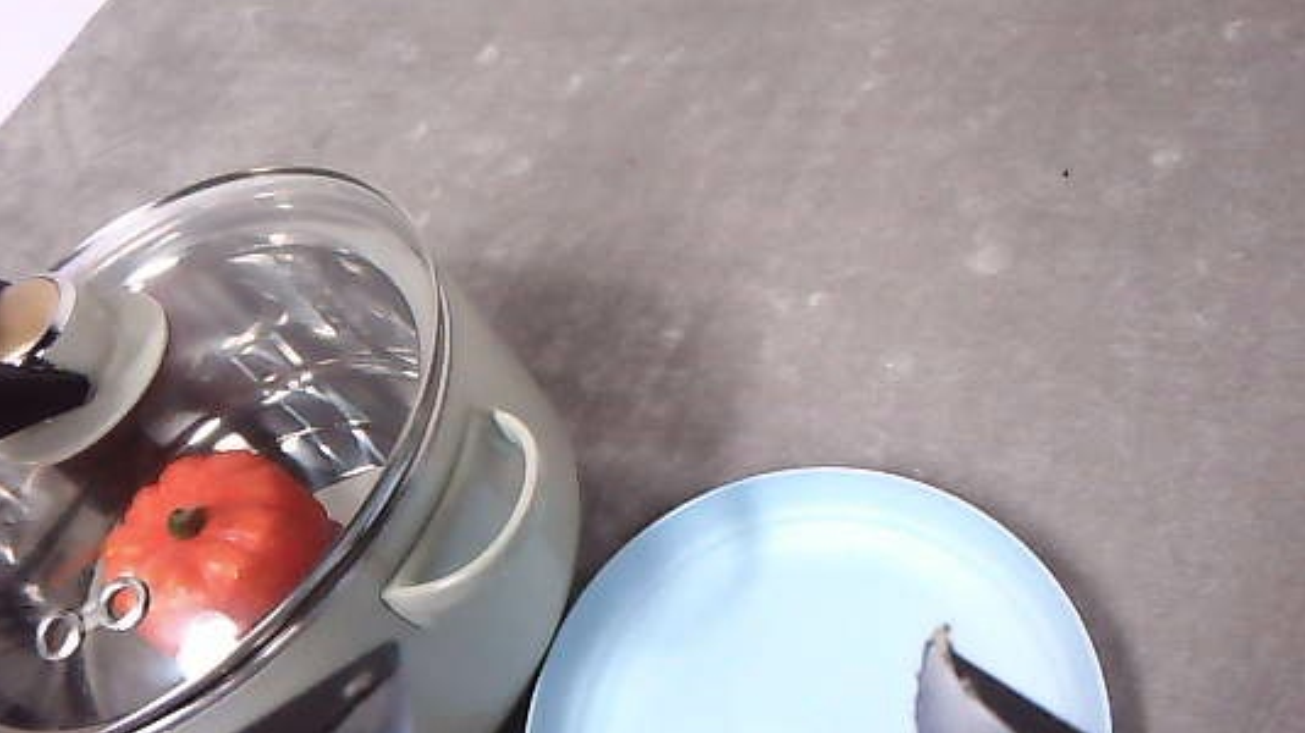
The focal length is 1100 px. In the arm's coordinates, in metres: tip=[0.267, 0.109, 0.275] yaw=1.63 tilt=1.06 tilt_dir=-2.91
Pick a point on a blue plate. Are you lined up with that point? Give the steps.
Blue plate: at (817, 717)
Where the gripper would land, going straight down: below the image
Gap right in the image ≈ -0.014 m
Gap up in the image ≈ 0.109 m
Image right, in the arm's axes = (cos(yaw), sin(yaw)) = (cos(1.63), sin(1.63)) = (-0.059, 0.998)
Image up, in the arm's axes = (-sin(yaw), cos(yaw)) = (-0.998, -0.059)
Move = gap right × image right + gap up × image up = -0.014 × (-0.059, 0.998) + 0.109 × (-0.998, -0.059) = (-0.108, -0.020) m
New position = tip + move = (0.267, 0.109) + (-0.108, -0.020) = (0.159, 0.089) m
Distance to move = √((-0.108)² + (-0.020)²) = 0.110 m
Lined up (within 0.02 m)? 0.110 ≥ 0.02, so no
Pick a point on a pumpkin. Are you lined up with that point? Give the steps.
Pumpkin: at (216, 538)
Where the gripper would land, going straight down: below the image
Gap right in the image ≈ -0.211 m
Gap up in the image ≈ 0.158 m
Image right, in the arm's axes = (cos(yaw), sin(yaw)) = (cos(1.63), sin(1.63)) = (-0.059, 0.998)
Image up, in the arm's axes = (-sin(yaw), cos(yaw)) = (-0.998, -0.059)
Move = gap right × image right + gap up × image up = -0.211 × (-0.059, 0.998) + 0.158 × (-0.998, -0.059) = (-0.145, -0.220) m
New position = tip + move = (0.267, 0.109) + (-0.145, -0.220) = (0.122, -0.111) m
Distance to move = √((-0.145)² + (-0.220)²) = 0.263 m
Lined up (within 0.02 m)? 0.263 ≥ 0.02, so no
